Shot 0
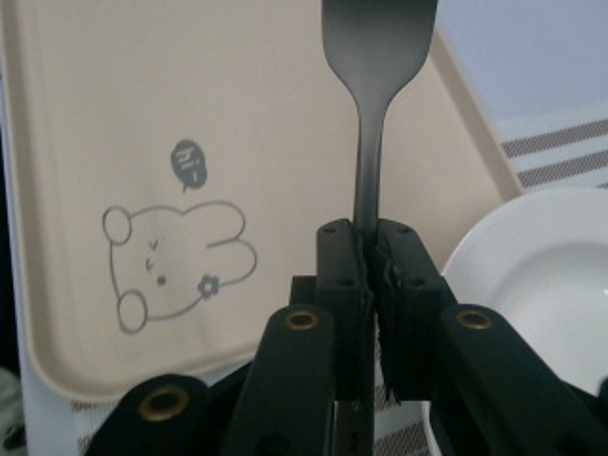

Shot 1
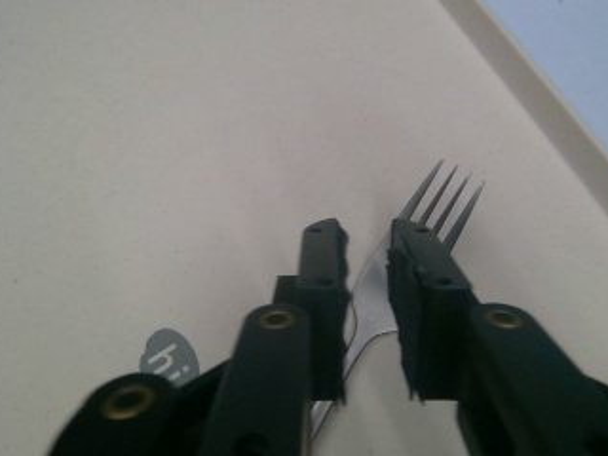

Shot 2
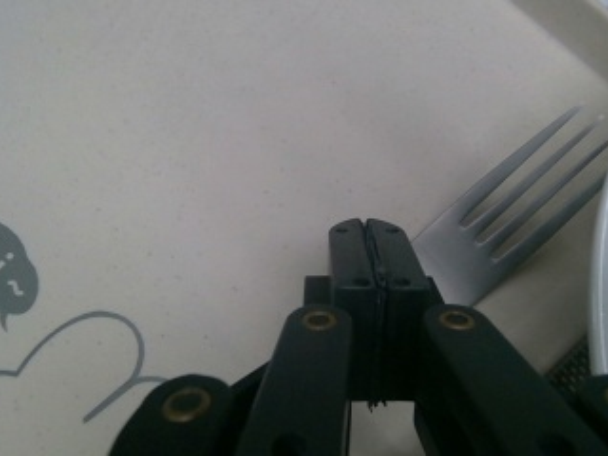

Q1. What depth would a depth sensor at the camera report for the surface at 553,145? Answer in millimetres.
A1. 121 mm.

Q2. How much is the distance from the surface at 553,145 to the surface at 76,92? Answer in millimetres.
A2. 152 mm.

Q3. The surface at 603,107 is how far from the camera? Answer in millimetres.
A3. 120 mm.

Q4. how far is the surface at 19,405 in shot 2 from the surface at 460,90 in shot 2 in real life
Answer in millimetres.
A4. 155 mm.

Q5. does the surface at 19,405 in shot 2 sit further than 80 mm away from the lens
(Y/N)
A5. Y.

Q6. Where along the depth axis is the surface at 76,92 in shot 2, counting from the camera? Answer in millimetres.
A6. 139 mm.

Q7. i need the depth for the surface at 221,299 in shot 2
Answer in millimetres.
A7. 117 mm.

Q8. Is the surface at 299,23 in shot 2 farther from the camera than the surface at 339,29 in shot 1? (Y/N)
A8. N.

